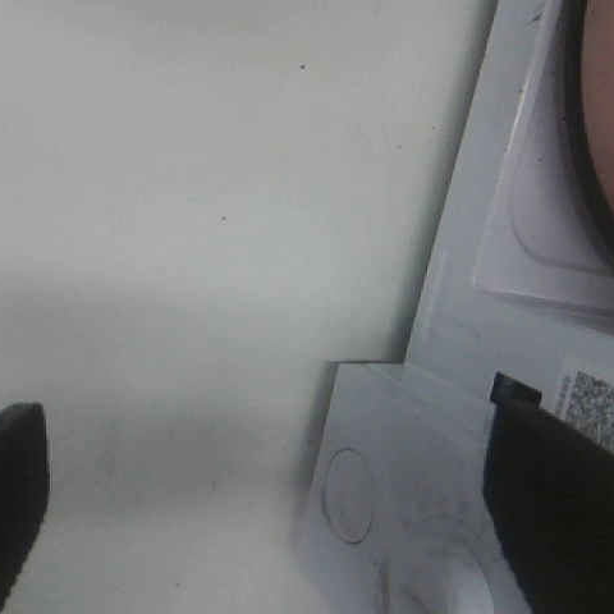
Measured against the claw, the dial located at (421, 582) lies right.
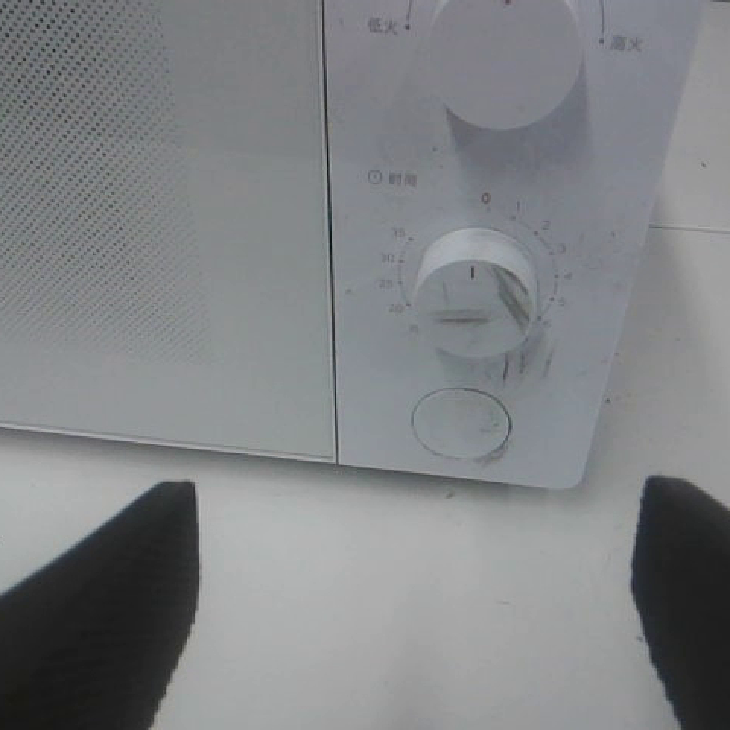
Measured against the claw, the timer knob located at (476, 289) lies right.
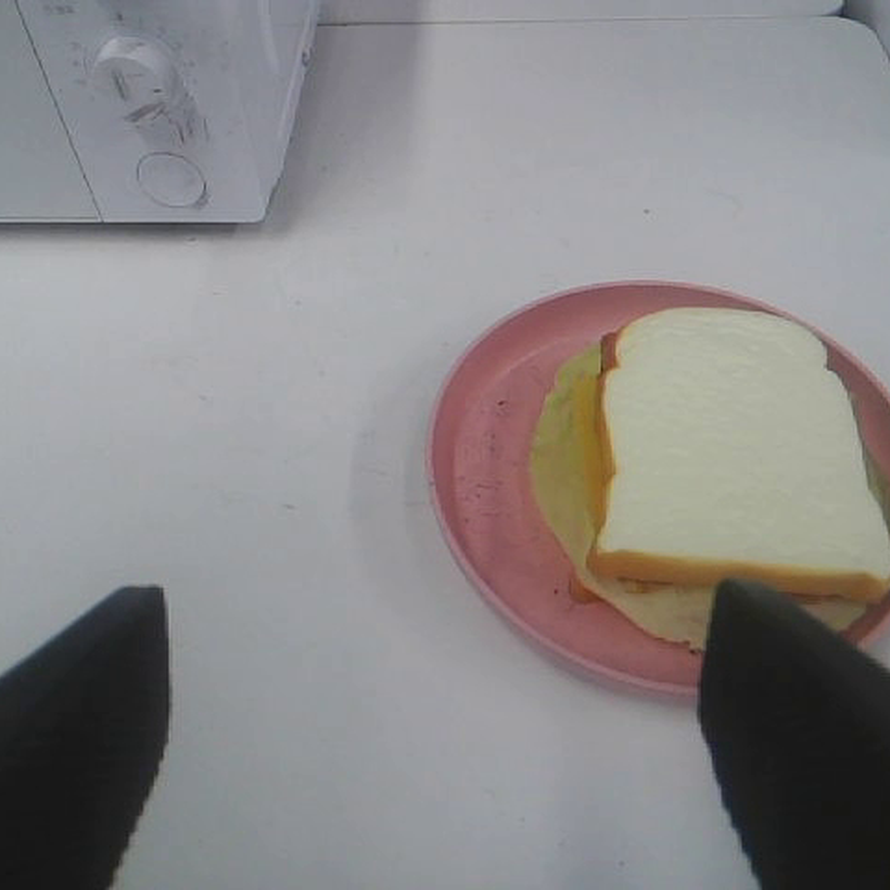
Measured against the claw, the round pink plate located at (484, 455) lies right.
